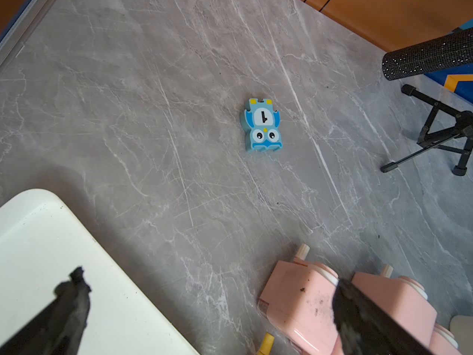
> Along the line the hand is pointing, how far ahead of the fingertips does the blue owl block at (260,119) lie, in m?
0.268
> If the jaws kept going straight ahead, would they pass within 0.04 m of the blue owl block at (260,119)? Write 1 for yes and 0 for no.
0
